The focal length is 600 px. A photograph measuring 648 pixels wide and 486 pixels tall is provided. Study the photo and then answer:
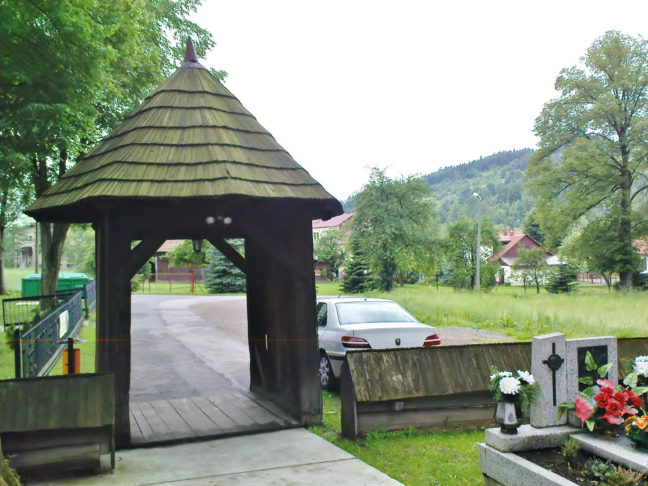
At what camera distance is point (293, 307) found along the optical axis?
8.06 m

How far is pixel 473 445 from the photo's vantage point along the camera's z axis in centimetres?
705

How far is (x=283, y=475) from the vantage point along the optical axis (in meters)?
6.00

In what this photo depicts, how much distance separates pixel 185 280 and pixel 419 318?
1644 inches

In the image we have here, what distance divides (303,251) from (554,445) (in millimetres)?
3798

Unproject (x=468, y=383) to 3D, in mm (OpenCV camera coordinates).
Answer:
(1871, 1826, 7770)

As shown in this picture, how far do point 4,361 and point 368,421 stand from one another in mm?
9236

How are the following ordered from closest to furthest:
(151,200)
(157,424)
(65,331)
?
(151,200) < (157,424) < (65,331)

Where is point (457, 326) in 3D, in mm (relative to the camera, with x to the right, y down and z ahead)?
(4704, 2959, 21156)

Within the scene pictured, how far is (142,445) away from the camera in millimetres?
7102

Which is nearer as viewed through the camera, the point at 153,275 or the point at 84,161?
the point at 84,161

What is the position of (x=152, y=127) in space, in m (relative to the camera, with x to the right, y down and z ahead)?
(-2.26, -1.53, 7.90)

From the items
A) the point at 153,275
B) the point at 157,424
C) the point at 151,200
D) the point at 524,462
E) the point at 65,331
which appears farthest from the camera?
the point at 153,275

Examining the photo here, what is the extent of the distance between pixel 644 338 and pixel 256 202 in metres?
6.04

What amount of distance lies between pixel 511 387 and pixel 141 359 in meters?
11.3

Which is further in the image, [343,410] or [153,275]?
[153,275]

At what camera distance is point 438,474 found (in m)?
6.12

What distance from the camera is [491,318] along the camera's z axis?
71.1ft

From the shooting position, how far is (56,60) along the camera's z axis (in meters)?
11.6

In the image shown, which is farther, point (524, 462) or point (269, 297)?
point (269, 297)

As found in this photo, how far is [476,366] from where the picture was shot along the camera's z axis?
26.1ft

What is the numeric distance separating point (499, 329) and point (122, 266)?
51.1 ft

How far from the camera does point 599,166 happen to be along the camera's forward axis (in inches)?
1513
